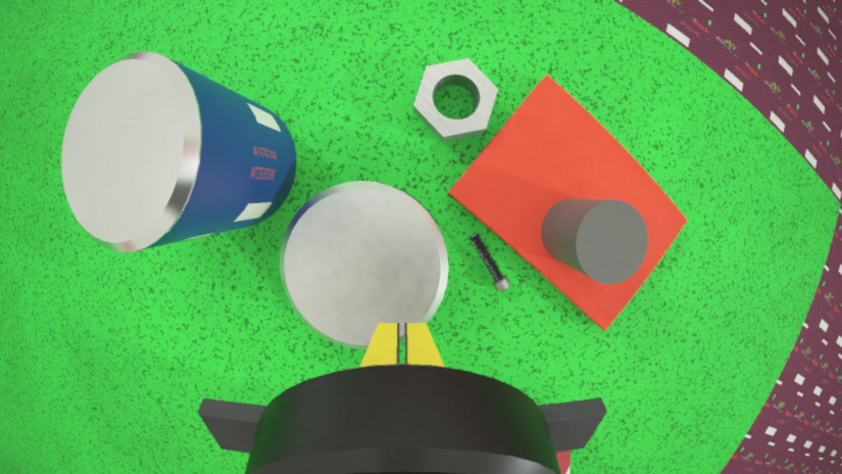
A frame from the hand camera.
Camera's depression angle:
84 deg
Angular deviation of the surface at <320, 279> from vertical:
90 deg
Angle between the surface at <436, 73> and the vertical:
89 deg
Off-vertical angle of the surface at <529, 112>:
90 deg
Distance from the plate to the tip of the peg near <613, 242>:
5cm
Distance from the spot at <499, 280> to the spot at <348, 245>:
9cm
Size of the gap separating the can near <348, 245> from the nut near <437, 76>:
3cm
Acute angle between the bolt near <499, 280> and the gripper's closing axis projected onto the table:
58 deg
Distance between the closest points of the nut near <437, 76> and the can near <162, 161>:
7cm
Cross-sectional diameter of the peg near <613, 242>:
4cm
